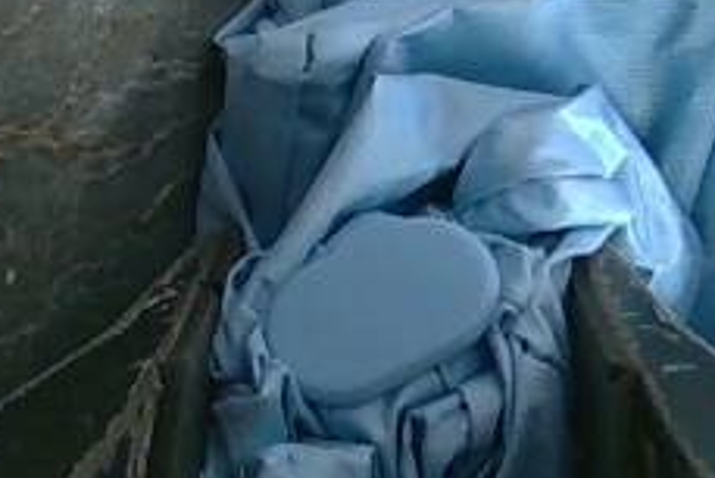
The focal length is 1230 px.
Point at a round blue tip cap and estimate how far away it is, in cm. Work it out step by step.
Position in the image: (398, 295)
Endpoints: (292, 373), (474, 236)
Size in pixels = √((474 − 292)² + (373 − 236)²) = 228 px
Physical size ≈ 2.1 cm
Depth = focal length × physical size ÷ size in pixels = 1230 × 2.1 ÷ 228 = 11.3 cm
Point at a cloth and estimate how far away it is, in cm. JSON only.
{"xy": [560, 60], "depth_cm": 14.1}
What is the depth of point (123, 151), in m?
0.136
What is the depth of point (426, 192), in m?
0.128
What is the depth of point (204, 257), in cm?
13.8
